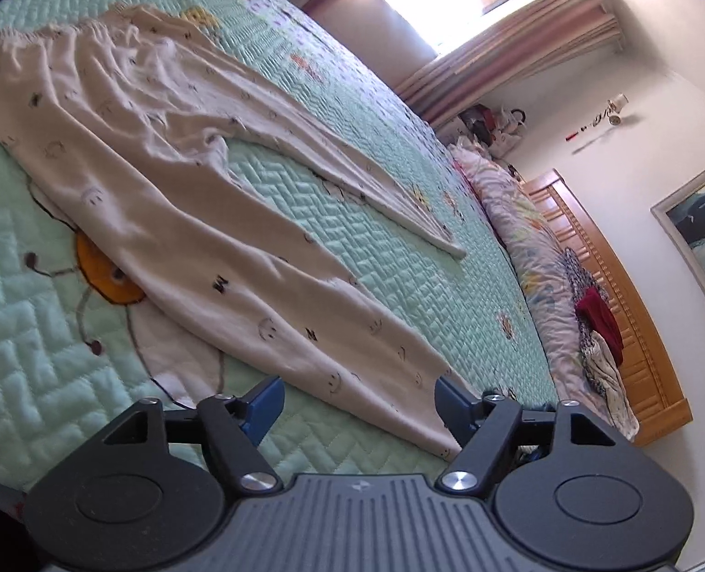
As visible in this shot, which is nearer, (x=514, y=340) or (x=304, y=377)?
(x=304, y=377)

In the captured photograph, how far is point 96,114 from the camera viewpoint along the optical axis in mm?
172

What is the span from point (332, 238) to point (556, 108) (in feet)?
9.304

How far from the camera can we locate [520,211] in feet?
4.740

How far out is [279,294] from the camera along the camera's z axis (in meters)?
0.238

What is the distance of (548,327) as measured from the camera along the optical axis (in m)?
1.040

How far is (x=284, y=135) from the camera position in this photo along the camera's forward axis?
0.389m

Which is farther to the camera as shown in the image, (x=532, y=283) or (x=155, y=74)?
(x=532, y=283)

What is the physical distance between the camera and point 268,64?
1.609 feet

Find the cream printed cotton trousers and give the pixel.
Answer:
(181, 214)

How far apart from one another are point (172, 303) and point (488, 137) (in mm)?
2694

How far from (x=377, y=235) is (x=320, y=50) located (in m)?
0.848

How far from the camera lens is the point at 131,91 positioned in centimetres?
21.6

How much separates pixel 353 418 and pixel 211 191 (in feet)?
0.649

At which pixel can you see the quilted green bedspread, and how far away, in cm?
(401, 269), 43.5 cm

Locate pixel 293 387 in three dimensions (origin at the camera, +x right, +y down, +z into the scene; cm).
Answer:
(-3.9, 6.6, 21.5)

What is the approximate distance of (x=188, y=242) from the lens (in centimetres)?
19.1

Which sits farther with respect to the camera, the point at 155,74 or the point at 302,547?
the point at 155,74

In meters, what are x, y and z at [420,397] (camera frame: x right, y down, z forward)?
(0.067, 0.110, 0.323)
